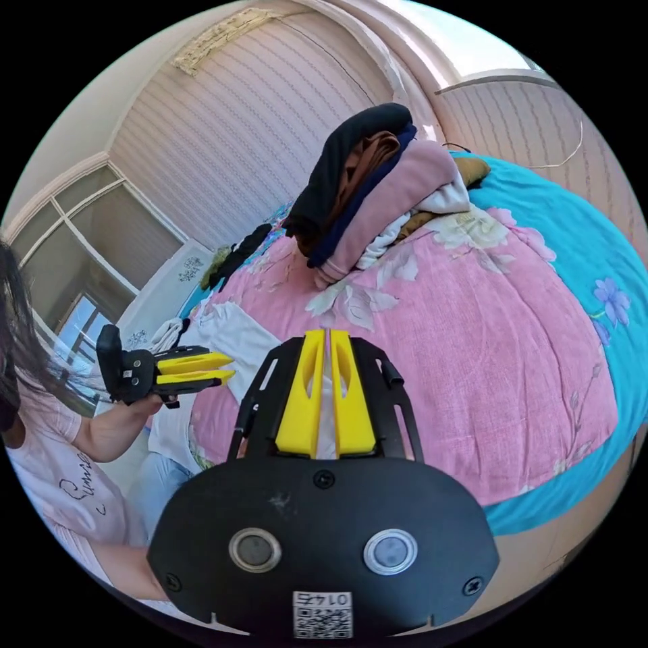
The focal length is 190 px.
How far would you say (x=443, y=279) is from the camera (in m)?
0.236

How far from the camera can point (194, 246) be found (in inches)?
78.51

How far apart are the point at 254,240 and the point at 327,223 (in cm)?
107.2

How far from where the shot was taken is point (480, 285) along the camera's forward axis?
0.197 meters

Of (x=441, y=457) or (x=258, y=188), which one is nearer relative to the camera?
(x=441, y=457)

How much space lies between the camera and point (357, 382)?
0.081 m

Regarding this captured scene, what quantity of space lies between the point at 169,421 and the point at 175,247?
2.432 m

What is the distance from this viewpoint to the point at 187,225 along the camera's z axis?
1.871 m

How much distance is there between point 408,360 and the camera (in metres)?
0.204

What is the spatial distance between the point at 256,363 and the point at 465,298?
0.373 m

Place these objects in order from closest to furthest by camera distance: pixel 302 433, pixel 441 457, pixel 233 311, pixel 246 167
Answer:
pixel 302 433, pixel 441 457, pixel 233 311, pixel 246 167

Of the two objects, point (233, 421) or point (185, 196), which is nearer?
point (233, 421)

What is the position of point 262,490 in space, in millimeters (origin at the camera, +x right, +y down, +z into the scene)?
(-17, 44, 40)

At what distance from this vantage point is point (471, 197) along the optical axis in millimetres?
270

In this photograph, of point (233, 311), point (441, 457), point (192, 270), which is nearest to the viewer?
point (441, 457)

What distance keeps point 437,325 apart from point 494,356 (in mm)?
78

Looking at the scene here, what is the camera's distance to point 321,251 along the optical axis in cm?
33.1

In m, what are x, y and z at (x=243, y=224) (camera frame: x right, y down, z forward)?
(-0.977, -1.274, 1.949)

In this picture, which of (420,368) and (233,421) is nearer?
(420,368)

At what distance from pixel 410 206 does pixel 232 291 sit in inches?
30.84

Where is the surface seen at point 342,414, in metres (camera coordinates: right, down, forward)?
(0.007, 0.032, 0.069)

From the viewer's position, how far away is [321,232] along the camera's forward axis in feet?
0.982

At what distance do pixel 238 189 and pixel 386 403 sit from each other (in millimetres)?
2379
